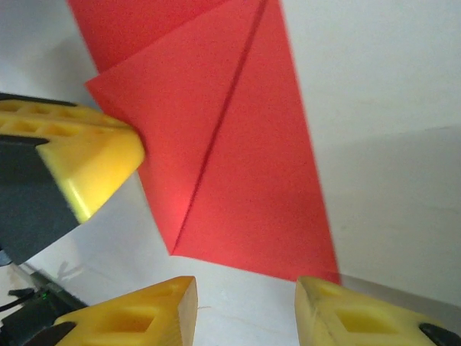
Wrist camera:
To line up with the red paper @ (117, 28), the gripper must shift left.
Only counting the approach direction, the red paper @ (117, 28) is forward of the fingertip plane by 0.069 meters.
In the wrist camera frame, the gripper points at the red paper @ (117, 28) by going up.
